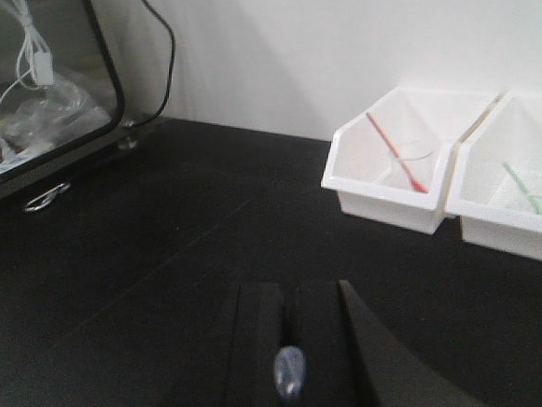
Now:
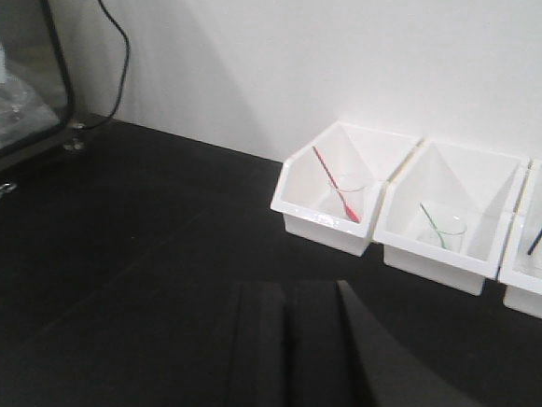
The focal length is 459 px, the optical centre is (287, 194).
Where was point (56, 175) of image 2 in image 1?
[109, 174]
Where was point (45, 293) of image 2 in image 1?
[86, 289]
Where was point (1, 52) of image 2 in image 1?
[47, 54]
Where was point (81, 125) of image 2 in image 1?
[132, 122]
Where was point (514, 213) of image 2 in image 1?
out of view
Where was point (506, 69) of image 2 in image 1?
out of view
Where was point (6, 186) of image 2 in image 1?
[61, 186]
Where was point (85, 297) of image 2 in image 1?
[125, 291]
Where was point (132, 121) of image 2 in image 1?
[184, 118]
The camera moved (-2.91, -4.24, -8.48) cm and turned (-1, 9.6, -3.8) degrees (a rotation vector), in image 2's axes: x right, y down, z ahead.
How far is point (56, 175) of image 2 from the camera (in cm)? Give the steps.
In image 1: (109, 174)
Lens distortion: small
Corrected for the turn = (109, 174) rotated by (1, -9.6, 3.8) degrees = (15, 148)
Disparity in x = 15 - 56 = -41 px
Pixels from centre = 15 - 287 = -272 px
Depth = (focal length × move right - pixels from centre × move ahead) / disparity = (459 × (-2.91) - (-272) × (-8.48)) / (-41) = (-1335.69 - 2306.56) / (-41) = -3642.25 / (-41) = 88.8 cm
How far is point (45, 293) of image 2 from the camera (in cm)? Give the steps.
In image 1: (86, 289)
Lens distortion: small
Corrected for the turn = (86, 289) rotated by (1, -9.6, 3.8) degrees = (-19, 272)
Disparity in x = -19 - 45 = -64 px
Pixels from centre = -19 - 287 = -306 px
Depth = (focal length × move right - pixels from centre × move ahead) / disparity = (459 × (-2.91) - (-306) × (-8.48)) / (-64) = (-1335.69 - 2594.88) / (-64) = -3930.57 / (-64) = 61.4 cm
